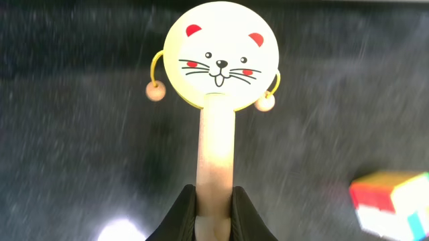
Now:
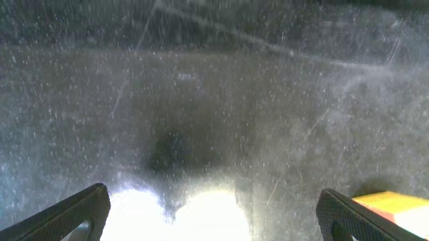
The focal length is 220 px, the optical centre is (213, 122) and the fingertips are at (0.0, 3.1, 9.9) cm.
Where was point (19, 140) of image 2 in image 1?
[28, 177]
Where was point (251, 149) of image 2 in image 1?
[255, 154]
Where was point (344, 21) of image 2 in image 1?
[318, 26]
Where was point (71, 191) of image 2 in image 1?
[87, 222]
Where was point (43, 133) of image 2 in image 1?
[52, 167]
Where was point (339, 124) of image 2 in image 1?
[329, 118]
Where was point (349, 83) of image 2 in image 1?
[331, 81]
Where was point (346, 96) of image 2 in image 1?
[330, 92]
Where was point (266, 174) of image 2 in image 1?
[272, 175]
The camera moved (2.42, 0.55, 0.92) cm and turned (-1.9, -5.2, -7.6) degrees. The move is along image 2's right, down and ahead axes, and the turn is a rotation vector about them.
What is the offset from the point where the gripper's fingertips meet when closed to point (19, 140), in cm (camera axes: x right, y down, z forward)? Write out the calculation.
Same point in image 1: (28, 177)
Lens distortion: small
Corrected for the turn = (28, 177) rotated by (1.9, 5.2, 7.6) degrees = (56, 144)
Disparity in x = 56 - 19 = 37 px
Pixels from centre = 56 - 213 = -157 px
Depth = (focal length * move right - pixels from centre * move ahead) / disparity = (220 * 2.42 - (-157) * 0.92) / 37 = (532.4 - (-144.44)) / 37 = 676.84 / 37 = 18.3 cm
Right of the camera ~ -16.3 cm
Down from the camera ~ 1.5 cm
From the fingertips = (right, down, depth) - fingertips = (-16.3, 1.5, 18.3) - (0.0, 3.1, 9.9) = (-16.3, -1.6, 8.4) cm
Between the fingers? no
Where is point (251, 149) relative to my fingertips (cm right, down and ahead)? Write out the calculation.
Same point in image 1: (255, 154)
Lens distortion: small
Corrected for the turn = (255, 154) rotated by (1.9, 5.2, 7.6) degrees = (272, 154)
Disparity in x = 272 - 251 = 21 px
Pixels from centre = 272 - 213 = 59 px
Depth = (focal length * move right - pixels from centre * move ahead) / disparity = (220 * 2.42 - 59 * 0.92) / 21 = (532.4 - 54.28) / 21 = 478.12 / 21 = 22.8 cm
Right of the camera = (x - centre x) * depth / focal length = (251 - 213) * 22.8 / 220 = 3.9 cm
Down from the camera = (y - centre y) * depth / focal length = (149 - 122) * 22.8 / 220 = 2.8 cm
From the fingertips = (right, down, depth) - fingertips = (3.9, 2.8, 22.8) - (0.0, 3.1, 9.9) = (3.9, -0.3, 12.9) cm
Between the fingers? no
